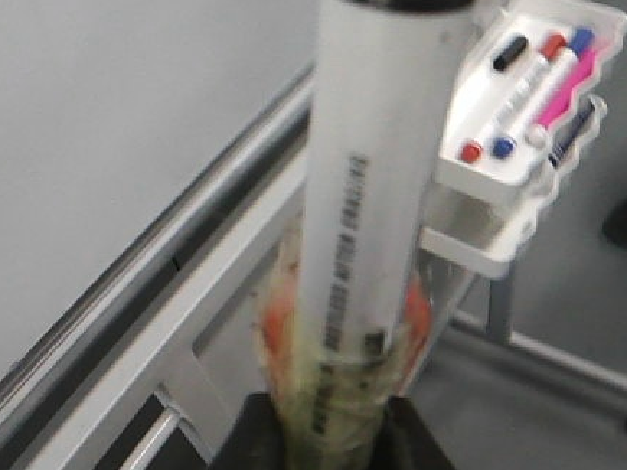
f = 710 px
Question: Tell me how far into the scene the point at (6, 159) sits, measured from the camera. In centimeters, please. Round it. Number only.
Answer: 21

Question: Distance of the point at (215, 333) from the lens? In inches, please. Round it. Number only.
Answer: 14

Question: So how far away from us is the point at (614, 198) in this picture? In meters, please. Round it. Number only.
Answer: 1.33

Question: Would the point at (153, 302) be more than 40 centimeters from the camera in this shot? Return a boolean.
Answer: false

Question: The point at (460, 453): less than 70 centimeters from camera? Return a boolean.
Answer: false

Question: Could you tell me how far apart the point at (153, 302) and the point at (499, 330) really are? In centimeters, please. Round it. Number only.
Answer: 88

